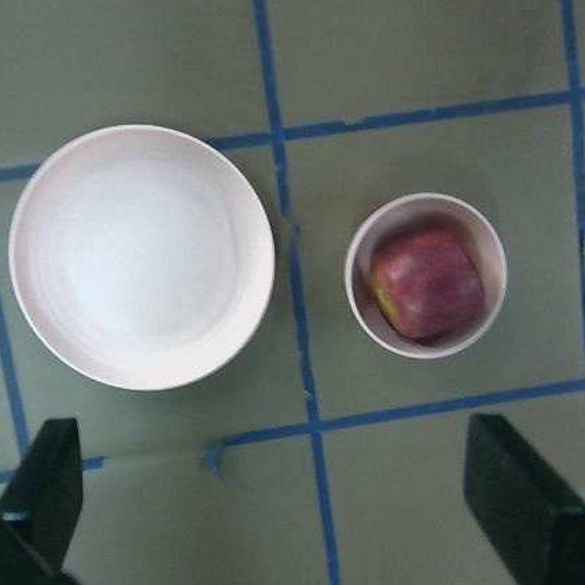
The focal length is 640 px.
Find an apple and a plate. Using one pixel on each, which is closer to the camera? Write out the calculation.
Apple: at (429, 283), depth ≈ 45.1 cm
Plate: at (139, 257), depth ≈ 49.9 cm
Depths: 45.1 < 49.9
Answer: apple
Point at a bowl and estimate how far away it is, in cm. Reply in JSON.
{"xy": [365, 308], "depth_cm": 48.5}
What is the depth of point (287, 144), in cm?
50.0
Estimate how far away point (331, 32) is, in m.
0.489
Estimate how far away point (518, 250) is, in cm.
52.6
